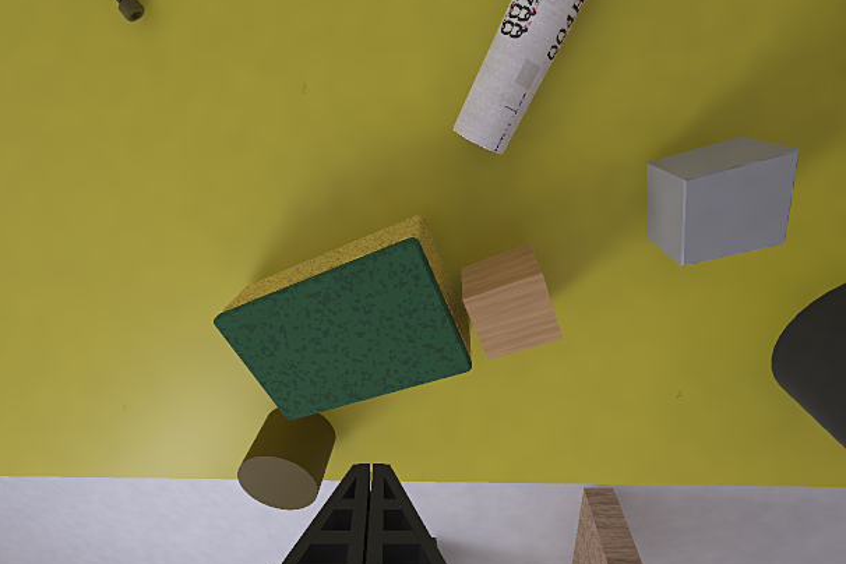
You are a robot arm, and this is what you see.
What vertical correction in the tool frame aligns the tool tip with the sponge @ [352, 323]? No need to be exact. -> 24 mm up
What vertical correction in the tool frame aligns the tool tip with point [659, 6]? No need to be exact. -> 135 mm up
What vertical correction in the tool frame aligns the tool tip with the cube @ [721, 198]? No need to be exact. -> 77 mm up
What vertical correction in the tool frame aligns the tool tip with the block @ [510, 303]? No need to be exact. -> 35 mm up
